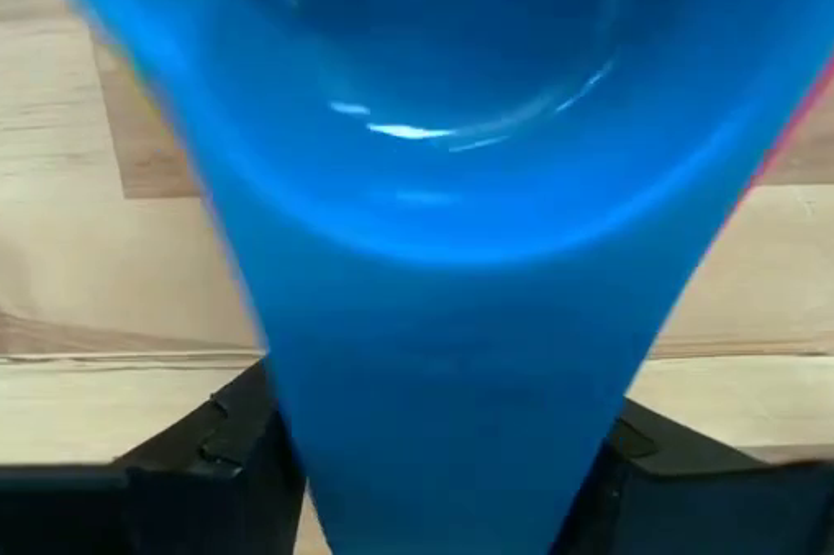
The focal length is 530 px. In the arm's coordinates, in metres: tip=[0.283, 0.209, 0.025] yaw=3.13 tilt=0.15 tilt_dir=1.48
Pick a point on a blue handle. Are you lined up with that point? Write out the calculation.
Blue handle: pixel (443, 441)
Spot straight below the gripper: (403, 352)
Gap right in the picture ≈ 0.001 m
Gap up in the picture ≈ 0.017 m, after correcting for the viewing angle (in raw pixels, the point is below the landing spot)
Picture right, in the arm's axes = (cos(yaw), sin(yaw)) = (cos(3.13), sin(3.13)) = (-1.000, 0.012)
Picture up, in the arm's axes = (-sin(yaw), cos(yaw)) = (-0.012, -1.000)
Move = gap right × picture right + gap up × picture up = 0.001 × (-1.000, 0.012) + 0.017 × (-0.012, -1.000) = (-0.001, -0.017) m
Goal = tip + move = (0.283, 0.209) + (-0.001, -0.017) = (0.282, 0.192) m
Distance to move = √((-0.001)² + (-0.017)²) = 0.017 m
Lined up (within 0.02 m)? 0.017 < 0.02, so yes
